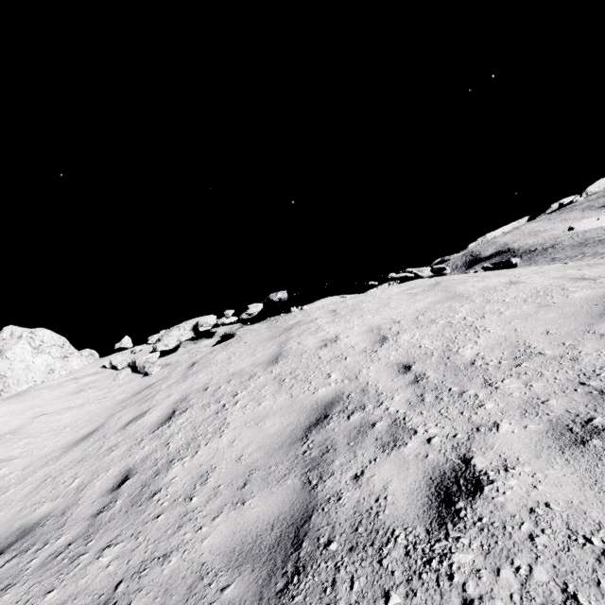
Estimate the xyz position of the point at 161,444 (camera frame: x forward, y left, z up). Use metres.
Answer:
(4.59, 2.14, -2.16)

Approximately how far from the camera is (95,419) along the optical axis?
7.00 m

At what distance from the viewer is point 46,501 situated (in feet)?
13.9

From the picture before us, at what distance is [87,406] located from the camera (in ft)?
26.9

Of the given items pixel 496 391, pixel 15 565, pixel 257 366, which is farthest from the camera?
pixel 257 366

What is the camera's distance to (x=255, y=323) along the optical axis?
12977 mm

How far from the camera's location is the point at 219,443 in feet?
13.2

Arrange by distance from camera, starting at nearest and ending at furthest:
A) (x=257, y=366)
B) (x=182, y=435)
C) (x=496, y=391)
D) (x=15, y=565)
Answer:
(x=496, y=391), (x=15, y=565), (x=182, y=435), (x=257, y=366)

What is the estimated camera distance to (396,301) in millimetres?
7859

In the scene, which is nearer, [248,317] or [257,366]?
[257,366]

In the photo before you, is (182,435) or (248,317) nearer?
(182,435)

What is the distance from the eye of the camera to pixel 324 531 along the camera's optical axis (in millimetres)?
2070

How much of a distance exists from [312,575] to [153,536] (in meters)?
1.83

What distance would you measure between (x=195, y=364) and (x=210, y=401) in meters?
3.02

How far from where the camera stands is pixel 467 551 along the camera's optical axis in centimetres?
158

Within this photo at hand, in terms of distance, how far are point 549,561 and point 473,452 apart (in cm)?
89

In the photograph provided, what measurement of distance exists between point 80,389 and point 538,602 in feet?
37.5

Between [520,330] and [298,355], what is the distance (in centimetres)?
362

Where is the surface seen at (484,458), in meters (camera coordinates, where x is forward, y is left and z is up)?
(2.17, -1.30, -1.12)

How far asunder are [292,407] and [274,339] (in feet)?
11.1

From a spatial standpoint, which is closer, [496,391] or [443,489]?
[443,489]

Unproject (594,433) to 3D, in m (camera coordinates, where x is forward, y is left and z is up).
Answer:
(2.03, -1.96, -0.88)

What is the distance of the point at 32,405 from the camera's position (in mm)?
8797
